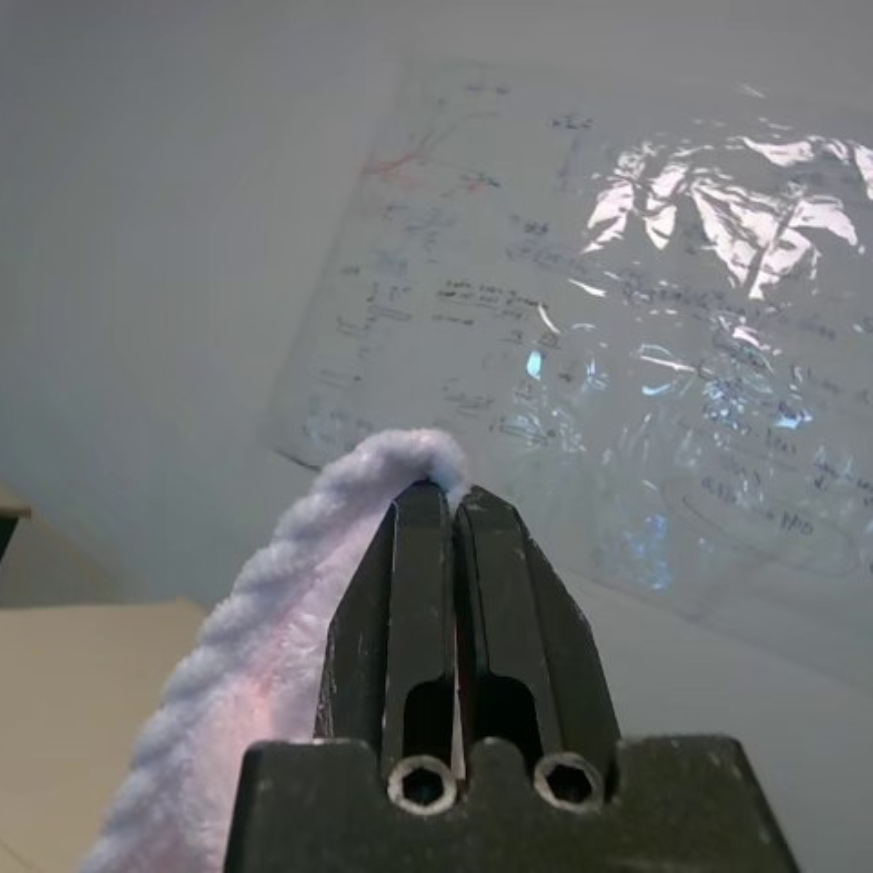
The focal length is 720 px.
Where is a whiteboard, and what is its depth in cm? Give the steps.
Location: (668, 301)
Edge pixels: (608, 584), (790, 99)
Apparent size = √((790 - 608)² + (584 - 99)²) = 518 px
Real size ≈ 80.6 cm
Depth = focal length × real size / apparent size = 720 × 80.6 / 518 = 112.0 cm
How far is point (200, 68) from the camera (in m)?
1.615
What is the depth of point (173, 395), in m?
1.512
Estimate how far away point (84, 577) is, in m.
1.556
